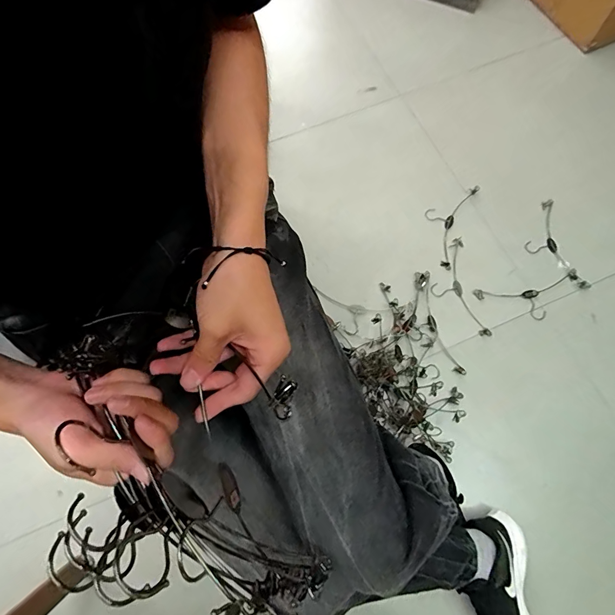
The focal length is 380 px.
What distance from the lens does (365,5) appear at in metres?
1.292

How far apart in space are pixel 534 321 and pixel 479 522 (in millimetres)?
508

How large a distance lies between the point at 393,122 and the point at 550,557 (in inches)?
46.16

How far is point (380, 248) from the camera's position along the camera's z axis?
3.331 ft

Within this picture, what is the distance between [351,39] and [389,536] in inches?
54.89

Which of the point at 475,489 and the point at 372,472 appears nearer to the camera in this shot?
the point at 372,472

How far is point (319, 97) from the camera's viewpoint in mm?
1133

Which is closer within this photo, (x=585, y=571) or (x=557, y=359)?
(x=585, y=571)

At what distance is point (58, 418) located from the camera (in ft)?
0.927

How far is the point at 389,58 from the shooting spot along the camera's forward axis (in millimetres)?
1235

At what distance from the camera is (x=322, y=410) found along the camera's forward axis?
37.1cm

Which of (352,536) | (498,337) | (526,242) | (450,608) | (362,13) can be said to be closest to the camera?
(352,536)

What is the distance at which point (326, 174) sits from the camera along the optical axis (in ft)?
3.426

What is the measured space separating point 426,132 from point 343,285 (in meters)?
0.565

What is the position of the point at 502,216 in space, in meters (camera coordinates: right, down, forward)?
(0.564, -0.261, 1.101)

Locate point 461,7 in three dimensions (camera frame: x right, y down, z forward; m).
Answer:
(0.524, -1.022, 1.300)

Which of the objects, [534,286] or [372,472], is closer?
[372,472]

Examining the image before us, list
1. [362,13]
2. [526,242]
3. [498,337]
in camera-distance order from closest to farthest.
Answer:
[498,337] < [526,242] < [362,13]

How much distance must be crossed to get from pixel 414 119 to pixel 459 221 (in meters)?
0.362

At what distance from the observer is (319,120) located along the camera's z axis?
111.3cm

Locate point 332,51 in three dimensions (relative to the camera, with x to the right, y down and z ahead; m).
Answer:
(0.077, -0.803, 1.194)

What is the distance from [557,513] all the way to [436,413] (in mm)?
354

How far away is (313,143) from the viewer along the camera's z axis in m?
1.065
